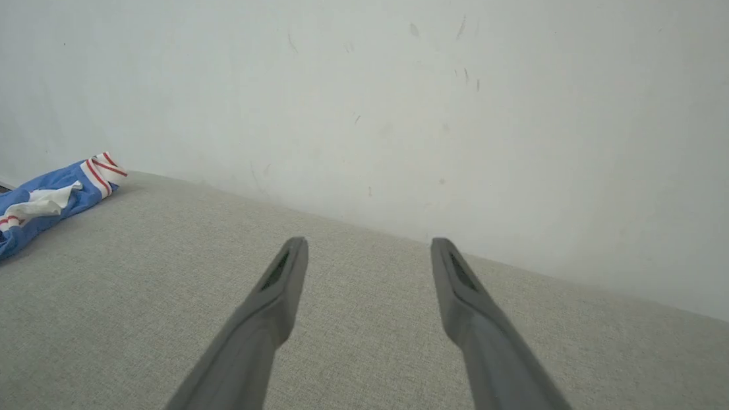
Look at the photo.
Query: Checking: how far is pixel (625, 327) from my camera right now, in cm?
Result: 32.3 centimeters.
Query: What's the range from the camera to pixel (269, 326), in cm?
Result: 7.8 centimeters.
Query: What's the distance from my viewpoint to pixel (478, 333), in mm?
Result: 73 millimeters.
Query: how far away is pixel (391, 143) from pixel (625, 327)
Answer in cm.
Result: 38.2 centimeters.
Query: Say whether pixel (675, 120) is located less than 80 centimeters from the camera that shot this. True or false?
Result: True.
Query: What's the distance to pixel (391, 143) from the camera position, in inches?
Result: 21.0 inches.
